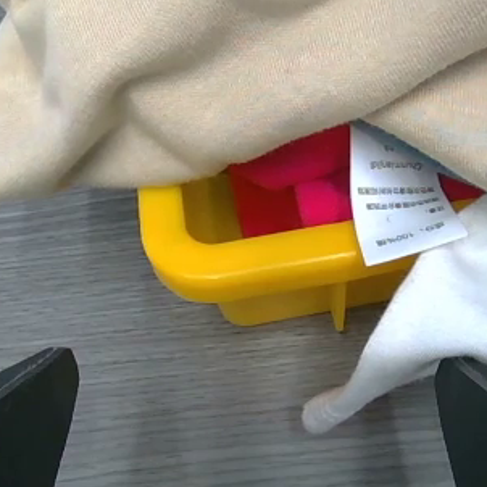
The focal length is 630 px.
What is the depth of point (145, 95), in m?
0.144
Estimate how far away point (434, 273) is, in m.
0.150
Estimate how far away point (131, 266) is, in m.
0.234
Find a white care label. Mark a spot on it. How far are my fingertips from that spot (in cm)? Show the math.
Where the fingertips would meet: at (250, 370), depth ≈ 14.9 cm
White care label: at (405, 215), depth ≈ 15.2 cm
Forward = object depth - fingertip depth = 15.2 - 14.9 = 0.3 cm
Right of the fingertips ≈ 3.7 cm
Down from the fingertips ≈ -3.7 cm
Straight-line distance = sqrt(forward^2 + right^2 + down^2) = sqrt(0.3^2 + 3.7^2 + (-3.7)^2) = 5.2 cm
